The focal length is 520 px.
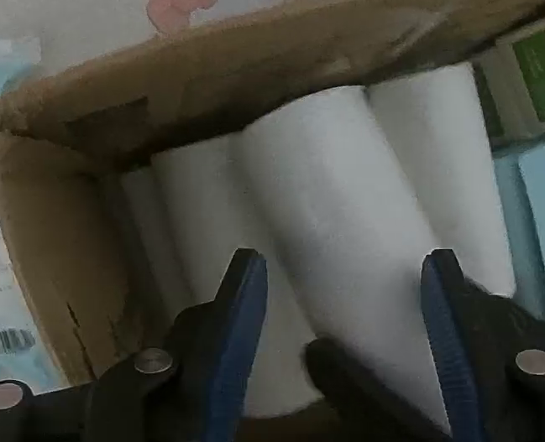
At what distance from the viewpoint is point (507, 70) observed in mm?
182

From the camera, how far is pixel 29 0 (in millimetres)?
224

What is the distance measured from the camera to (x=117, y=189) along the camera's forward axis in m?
0.19

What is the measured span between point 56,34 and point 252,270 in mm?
182

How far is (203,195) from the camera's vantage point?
0.524 ft

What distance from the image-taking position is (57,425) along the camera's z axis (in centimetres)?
7.6

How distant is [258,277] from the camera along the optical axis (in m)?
0.12

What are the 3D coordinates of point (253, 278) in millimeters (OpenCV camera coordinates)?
(-5, 13, 118)

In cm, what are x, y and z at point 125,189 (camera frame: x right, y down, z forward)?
(-5.5, -1.0, 18.8)

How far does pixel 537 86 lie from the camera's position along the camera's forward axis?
0.569ft

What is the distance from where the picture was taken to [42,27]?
0.23 m

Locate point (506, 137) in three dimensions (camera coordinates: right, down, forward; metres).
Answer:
(0.096, -0.033, 0.195)

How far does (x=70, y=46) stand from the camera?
0.23 m

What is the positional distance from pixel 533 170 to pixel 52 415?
169mm
